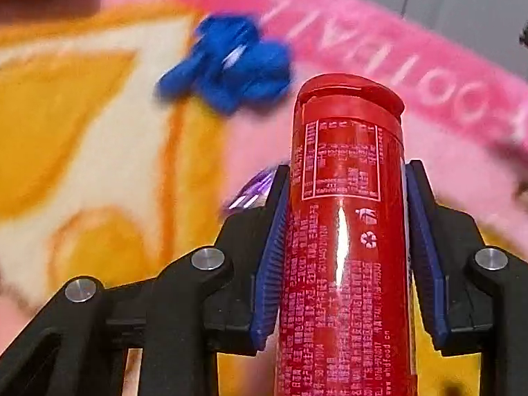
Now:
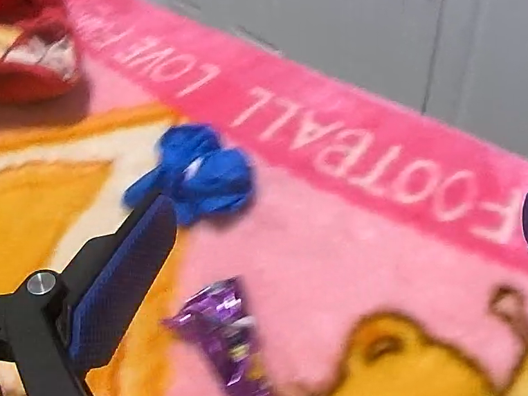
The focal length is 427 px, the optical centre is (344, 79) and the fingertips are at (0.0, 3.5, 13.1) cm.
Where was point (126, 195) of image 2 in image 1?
[161, 83]
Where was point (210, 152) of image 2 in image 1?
[251, 41]
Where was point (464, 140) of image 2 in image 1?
[473, 57]
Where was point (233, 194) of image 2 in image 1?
[276, 82]
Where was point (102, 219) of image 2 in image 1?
[132, 108]
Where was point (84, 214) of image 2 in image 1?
[110, 105]
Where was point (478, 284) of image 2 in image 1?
[502, 178]
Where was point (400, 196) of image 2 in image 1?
[424, 97]
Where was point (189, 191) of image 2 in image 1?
[232, 77]
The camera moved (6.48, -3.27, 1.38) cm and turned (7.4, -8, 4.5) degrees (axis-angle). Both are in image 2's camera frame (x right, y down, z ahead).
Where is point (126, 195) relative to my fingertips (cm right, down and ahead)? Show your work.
In image 1: (161, 83)
Lens distortion: too large to triangulate
Estimated depth ≈ 24.1 cm
Right of the camera ≈ -13.9 cm
Down from the camera ≈ 7.5 cm
From the fingertips = (right, down, depth) - fingertips = (-13.9, 7.5, 24.1) - (0.0, 3.5, 13.1) = (-13.9, 4.0, 11.0) cm
Between the fingers? no
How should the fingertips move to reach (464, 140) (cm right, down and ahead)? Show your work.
In image 1: (473, 57)
Lens distortion: small
Without the rotation = (473, 57) rotated by (-7.4, 8, -4.5) degrees = (541, 100)
Parallax in x = 541 - 464 = 77 px
Pixels from centre = 541 - 344 = 197 px
Depth = (focal length * move right - pixels from centre * move ahead) / parallax = (427 * 6.48 - 197 * 1.38) / 77 = (2766.96 - 271.86) / 77 = 2495.1 / 77 = 32.4 cm
Right of the camera ≈ 9.5 cm
Down from the camera ≈ 4.8 cm
From the fingertips = (right, down, depth) - fingertips = (9.5, 4.8, 32.4) - (0.0, 3.5, 13.1) = (9.5, 1.3, 19.3) cm
Between the fingers? no
